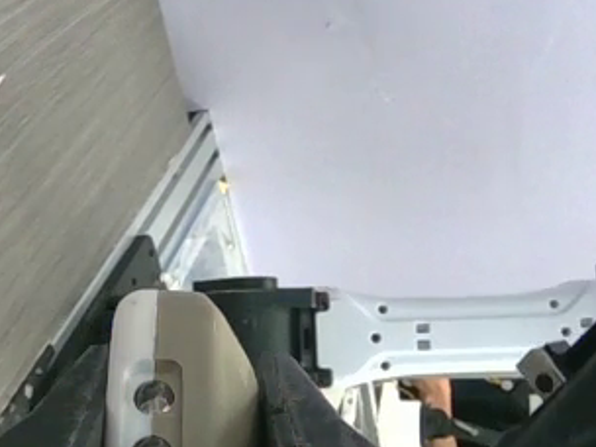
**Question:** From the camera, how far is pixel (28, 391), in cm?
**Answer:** The camera is 48.0 cm from pixel (28, 391).

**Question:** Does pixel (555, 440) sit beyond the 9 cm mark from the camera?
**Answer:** Yes.

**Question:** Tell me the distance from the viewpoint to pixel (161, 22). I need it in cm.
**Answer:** Depth: 73.4 cm.

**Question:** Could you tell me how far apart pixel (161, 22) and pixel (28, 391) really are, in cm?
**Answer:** Approximately 37.4 cm.

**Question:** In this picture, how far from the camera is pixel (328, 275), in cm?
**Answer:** Approximately 88.7 cm.

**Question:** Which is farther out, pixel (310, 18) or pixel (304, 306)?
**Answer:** Pixel (310, 18), I'd say.

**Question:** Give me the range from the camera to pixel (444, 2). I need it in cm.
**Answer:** I'd estimate 72.8 cm.

